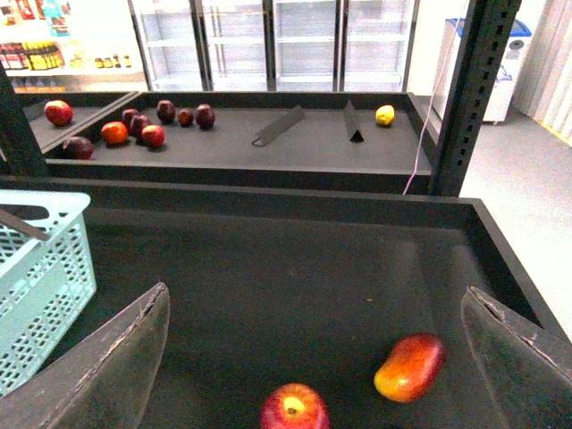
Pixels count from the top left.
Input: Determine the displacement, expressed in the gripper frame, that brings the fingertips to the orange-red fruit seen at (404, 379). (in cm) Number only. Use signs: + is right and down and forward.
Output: (14.0, 33.0, 21.0)
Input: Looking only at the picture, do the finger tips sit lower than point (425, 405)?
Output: no
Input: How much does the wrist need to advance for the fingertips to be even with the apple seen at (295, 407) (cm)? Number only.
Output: 17.2
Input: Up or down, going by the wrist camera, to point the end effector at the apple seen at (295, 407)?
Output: down
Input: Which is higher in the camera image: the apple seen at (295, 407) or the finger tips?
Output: the finger tips
